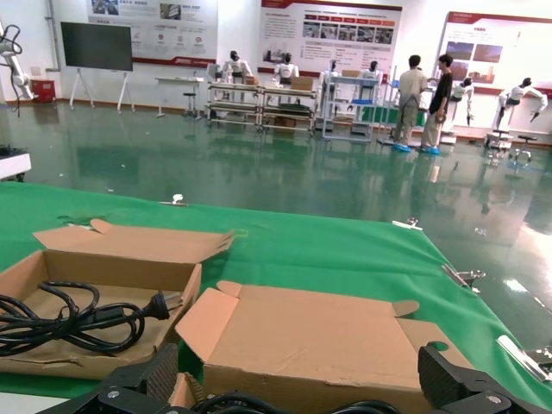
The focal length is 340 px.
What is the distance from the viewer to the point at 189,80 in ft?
20.03

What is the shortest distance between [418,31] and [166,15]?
4492 mm

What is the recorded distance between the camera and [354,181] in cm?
409.0

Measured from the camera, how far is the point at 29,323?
36.6 cm

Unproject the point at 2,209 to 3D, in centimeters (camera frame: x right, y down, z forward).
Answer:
(-63.0, 0.0, 76.3)

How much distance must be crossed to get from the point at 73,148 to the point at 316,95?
3891 millimetres

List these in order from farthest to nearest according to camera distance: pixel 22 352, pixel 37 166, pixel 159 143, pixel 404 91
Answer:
1. pixel 404 91
2. pixel 159 143
3. pixel 37 166
4. pixel 22 352

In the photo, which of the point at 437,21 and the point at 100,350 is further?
the point at 437,21

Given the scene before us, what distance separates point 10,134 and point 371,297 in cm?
548.9

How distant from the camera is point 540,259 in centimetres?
270.2

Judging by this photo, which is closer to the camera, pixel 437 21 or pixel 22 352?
pixel 22 352

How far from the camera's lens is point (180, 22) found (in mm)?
5966

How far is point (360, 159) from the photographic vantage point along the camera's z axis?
5.17 meters

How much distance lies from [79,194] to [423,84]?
538.1cm

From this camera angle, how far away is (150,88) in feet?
20.51

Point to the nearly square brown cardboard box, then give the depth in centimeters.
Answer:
(95, 297), 41.6 centimeters

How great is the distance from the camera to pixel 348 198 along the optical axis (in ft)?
11.50

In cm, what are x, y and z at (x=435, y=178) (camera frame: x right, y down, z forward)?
(214.1, -42.3, 455.7)
